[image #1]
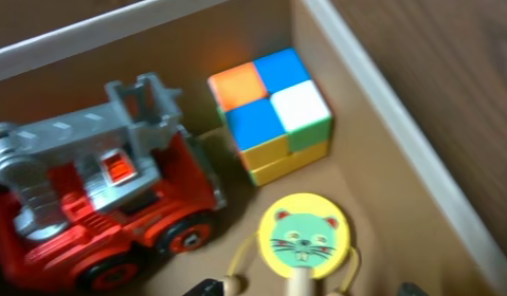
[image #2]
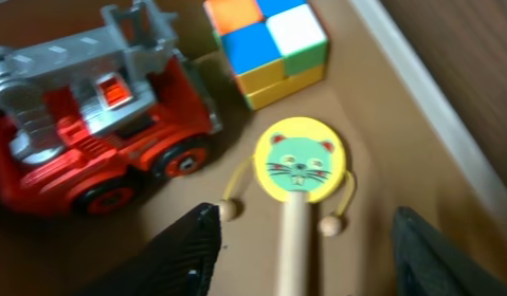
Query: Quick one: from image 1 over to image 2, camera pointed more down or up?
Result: Down.
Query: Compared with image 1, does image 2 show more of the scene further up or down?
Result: Down.
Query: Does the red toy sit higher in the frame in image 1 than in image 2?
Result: No.
